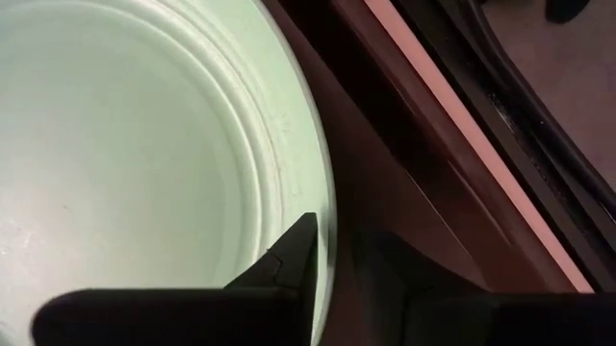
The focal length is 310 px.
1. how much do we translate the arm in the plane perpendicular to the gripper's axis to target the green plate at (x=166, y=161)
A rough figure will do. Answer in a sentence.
Correction is 8 centimetres to the left and 1 centimetre up.
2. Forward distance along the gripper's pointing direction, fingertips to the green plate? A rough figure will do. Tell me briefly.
Around 4 centimetres to go.
